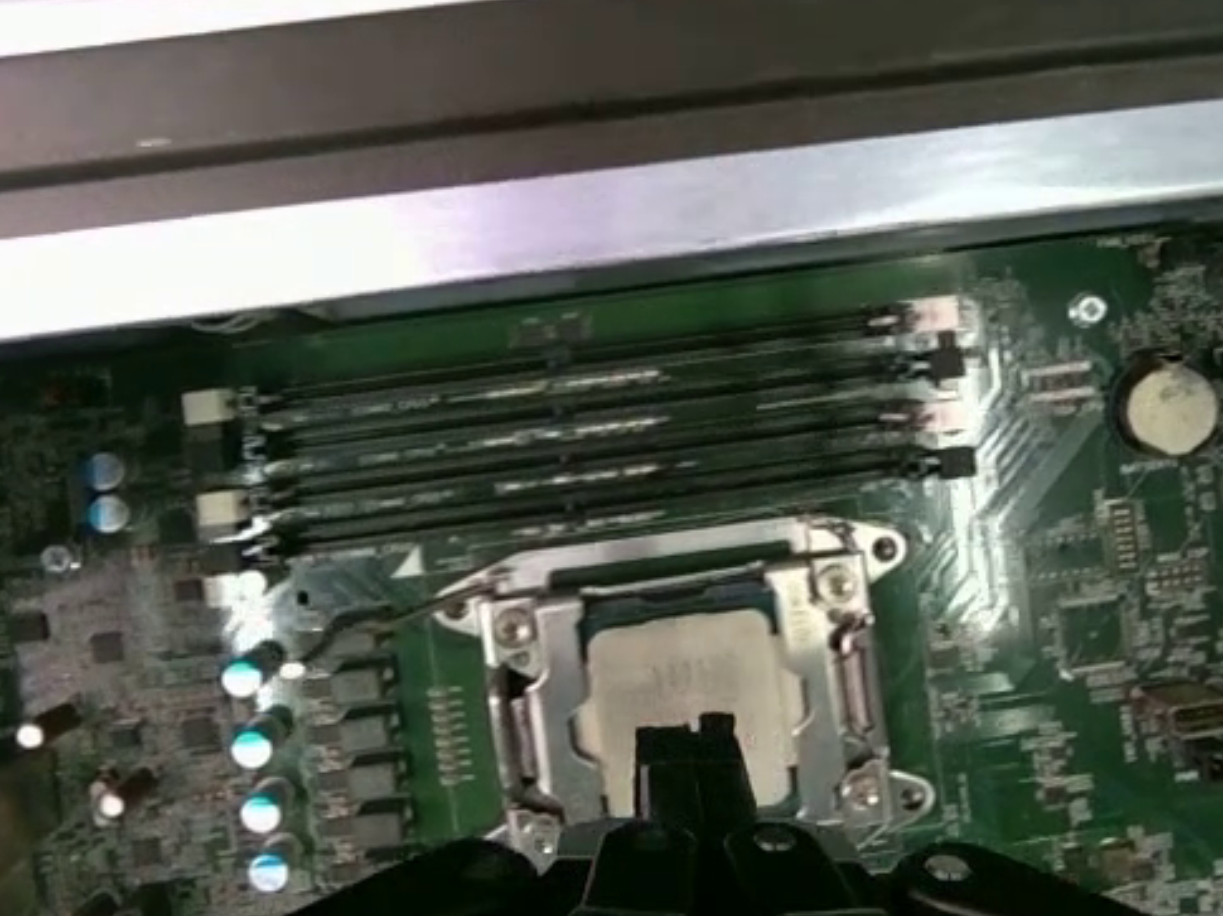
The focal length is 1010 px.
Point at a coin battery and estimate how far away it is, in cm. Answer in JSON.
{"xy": [1166, 402], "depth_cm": 21.7}
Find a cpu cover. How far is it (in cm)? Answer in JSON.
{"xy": [515, 685], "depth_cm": 21.5}
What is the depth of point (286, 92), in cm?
6.6
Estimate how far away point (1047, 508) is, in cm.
22.2
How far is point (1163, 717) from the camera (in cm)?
21.6
